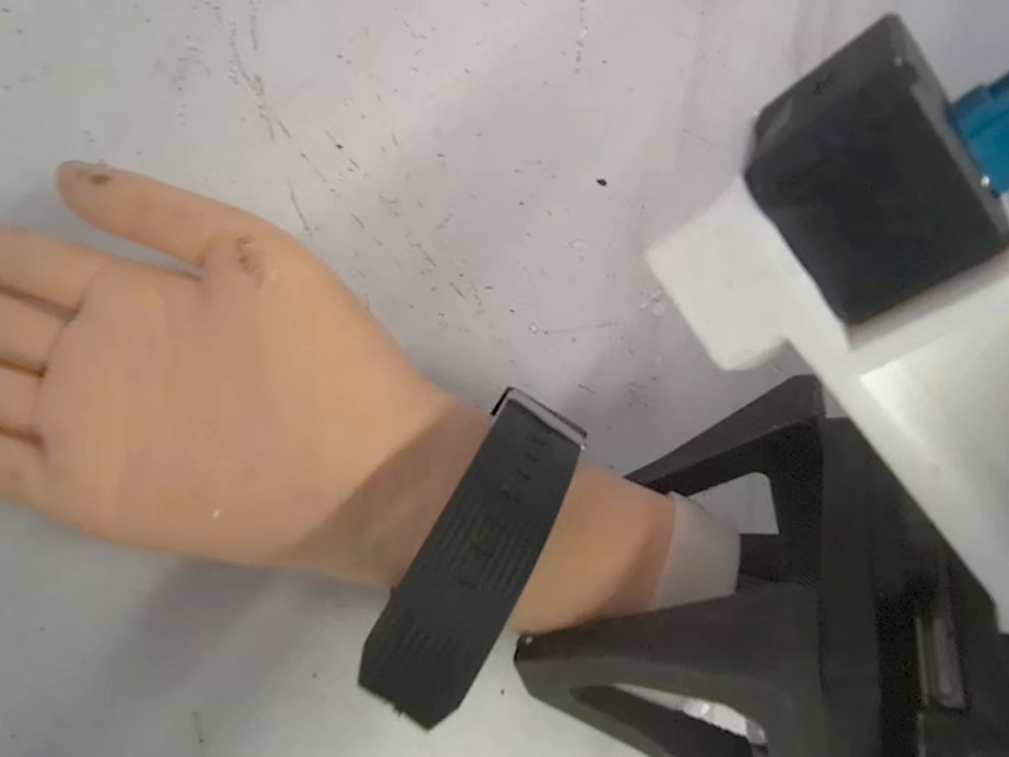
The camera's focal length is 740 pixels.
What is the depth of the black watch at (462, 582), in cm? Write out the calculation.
Actual span ≈ 7.2 cm
Endpoints: (395, 706), (556, 414)
Span in pixels = √((556 - 395)² + (706 - 414)²) = 333 px
Depth = focal length × actual span / span in pixels = 740 × 7.2 / 333 = 16.0 cm
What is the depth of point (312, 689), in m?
0.21
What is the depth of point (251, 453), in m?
0.18
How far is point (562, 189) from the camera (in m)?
0.28
